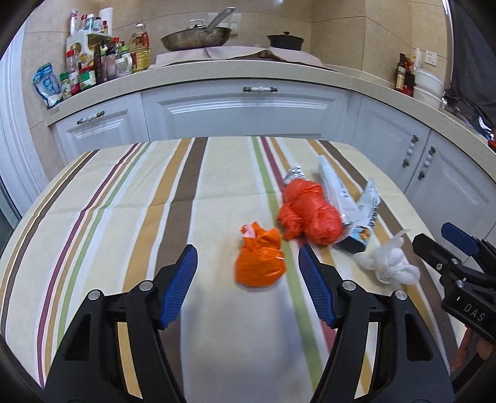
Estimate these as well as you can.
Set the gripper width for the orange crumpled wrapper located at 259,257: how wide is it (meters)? about 0.038 m
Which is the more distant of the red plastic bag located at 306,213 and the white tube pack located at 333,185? the white tube pack
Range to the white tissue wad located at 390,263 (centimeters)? about 13.4 cm
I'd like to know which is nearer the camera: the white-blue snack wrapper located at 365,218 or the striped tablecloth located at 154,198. the white-blue snack wrapper
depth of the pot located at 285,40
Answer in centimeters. about 65.1 cm
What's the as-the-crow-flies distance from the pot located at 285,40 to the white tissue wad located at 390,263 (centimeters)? about 95.7 cm
